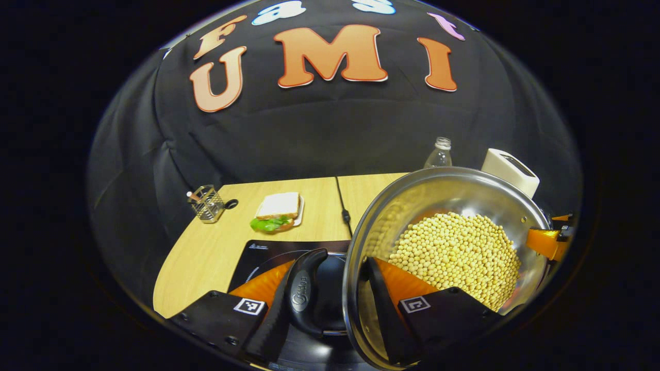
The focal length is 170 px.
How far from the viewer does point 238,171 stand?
0.671 metres

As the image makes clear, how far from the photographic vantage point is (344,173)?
26.38 inches

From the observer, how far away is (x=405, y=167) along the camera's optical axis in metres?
0.639

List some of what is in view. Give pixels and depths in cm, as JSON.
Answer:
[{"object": "pot", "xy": [447, 190], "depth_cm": 17.8}]

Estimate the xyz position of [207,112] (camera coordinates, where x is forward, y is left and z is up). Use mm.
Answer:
(481, 519, 362)

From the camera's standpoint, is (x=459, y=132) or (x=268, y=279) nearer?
(x=268, y=279)

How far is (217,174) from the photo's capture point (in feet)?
2.322

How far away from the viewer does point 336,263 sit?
24.5 centimetres

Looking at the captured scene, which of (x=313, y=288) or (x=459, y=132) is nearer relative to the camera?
(x=313, y=288)

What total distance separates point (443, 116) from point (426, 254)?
24.87 inches

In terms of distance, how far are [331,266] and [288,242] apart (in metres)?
0.104

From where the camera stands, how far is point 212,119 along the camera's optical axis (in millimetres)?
508

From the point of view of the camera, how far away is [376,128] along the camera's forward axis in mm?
544

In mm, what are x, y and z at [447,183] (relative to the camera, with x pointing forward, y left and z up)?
(172, -151, 7)

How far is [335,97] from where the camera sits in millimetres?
472

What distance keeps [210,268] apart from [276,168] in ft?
1.632

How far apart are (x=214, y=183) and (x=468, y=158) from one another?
1.309 metres

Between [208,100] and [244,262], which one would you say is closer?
[244,262]
